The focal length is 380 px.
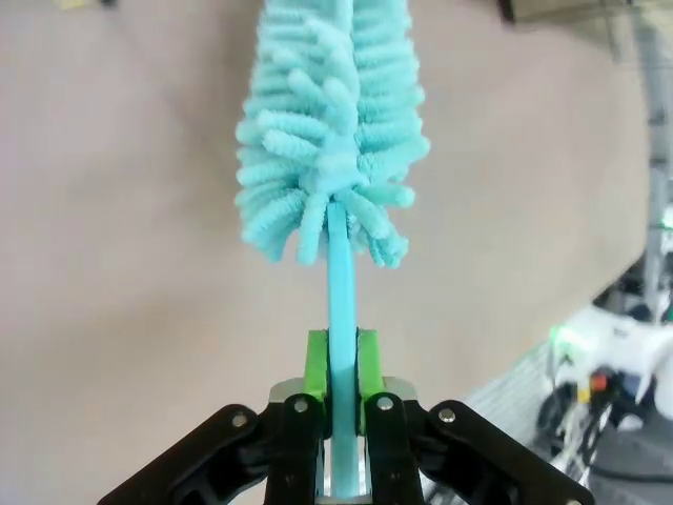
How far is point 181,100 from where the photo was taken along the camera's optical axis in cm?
21.8

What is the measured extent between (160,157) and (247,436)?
0.19 m

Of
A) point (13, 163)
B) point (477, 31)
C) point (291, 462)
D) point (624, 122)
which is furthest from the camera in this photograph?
point (624, 122)

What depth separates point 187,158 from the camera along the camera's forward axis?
228 millimetres

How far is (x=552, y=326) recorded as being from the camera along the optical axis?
506mm

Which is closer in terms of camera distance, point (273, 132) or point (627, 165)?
point (273, 132)

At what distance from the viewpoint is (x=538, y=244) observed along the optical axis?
1.457ft

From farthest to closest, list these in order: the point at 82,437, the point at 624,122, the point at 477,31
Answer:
1. the point at 624,122
2. the point at 477,31
3. the point at 82,437

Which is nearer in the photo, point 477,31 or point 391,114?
point 391,114

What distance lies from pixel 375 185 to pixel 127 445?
0.26 meters

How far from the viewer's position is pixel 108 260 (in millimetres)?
214

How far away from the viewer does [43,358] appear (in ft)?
0.65

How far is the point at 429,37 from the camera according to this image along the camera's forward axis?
304 millimetres

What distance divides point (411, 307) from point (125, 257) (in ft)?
0.81

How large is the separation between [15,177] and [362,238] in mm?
216

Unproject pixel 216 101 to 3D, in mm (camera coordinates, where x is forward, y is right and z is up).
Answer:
(229, -81, 104)

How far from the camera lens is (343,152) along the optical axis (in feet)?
0.40

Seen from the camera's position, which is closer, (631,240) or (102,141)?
(102,141)

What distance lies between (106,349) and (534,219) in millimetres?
465

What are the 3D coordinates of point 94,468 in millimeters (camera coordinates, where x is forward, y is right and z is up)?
(223, -191, -164)

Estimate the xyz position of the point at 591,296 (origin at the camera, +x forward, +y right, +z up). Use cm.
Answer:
(57.1, 44.9, -6.6)

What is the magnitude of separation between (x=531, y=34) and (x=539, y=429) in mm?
938

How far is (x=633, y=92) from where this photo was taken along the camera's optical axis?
1.937 feet
